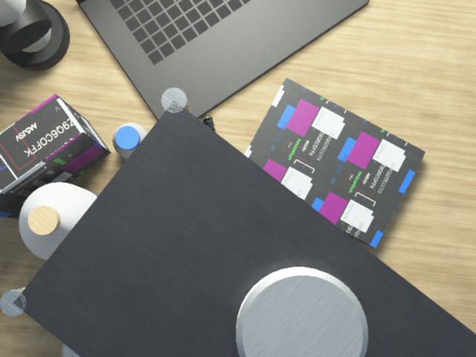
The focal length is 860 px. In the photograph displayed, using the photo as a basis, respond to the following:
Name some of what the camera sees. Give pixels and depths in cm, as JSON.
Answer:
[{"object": "book", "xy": [335, 161], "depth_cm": 115.4}]

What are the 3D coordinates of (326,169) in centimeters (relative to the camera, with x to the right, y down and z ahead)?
(11.9, -1.2, 115.3)

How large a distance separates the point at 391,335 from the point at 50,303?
0.764ft

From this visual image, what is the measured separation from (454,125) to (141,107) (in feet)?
1.429

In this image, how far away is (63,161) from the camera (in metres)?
1.036

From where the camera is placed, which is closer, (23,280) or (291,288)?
(291,288)

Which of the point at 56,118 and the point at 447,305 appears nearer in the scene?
the point at 56,118

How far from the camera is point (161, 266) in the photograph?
584 millimetres

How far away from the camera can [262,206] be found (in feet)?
1.928

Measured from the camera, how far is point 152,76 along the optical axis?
1.183 meters

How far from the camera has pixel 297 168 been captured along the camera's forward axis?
1153 mm

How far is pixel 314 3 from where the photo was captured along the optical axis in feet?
3.910

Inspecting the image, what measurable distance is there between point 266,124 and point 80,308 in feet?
2.019

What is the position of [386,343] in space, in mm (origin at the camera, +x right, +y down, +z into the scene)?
(101, 112, 580)

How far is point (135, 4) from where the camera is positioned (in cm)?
119.0

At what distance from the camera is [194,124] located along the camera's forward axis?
0.592 meters

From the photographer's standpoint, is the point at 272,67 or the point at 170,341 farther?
the point at 272,67

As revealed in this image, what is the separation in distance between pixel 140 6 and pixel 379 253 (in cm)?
47.6
